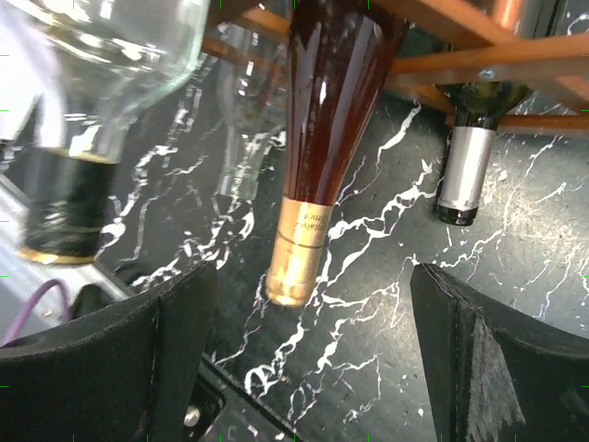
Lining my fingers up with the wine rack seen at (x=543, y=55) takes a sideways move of 9.0 cm to the right.
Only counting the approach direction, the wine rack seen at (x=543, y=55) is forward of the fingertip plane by 6.7 cm.
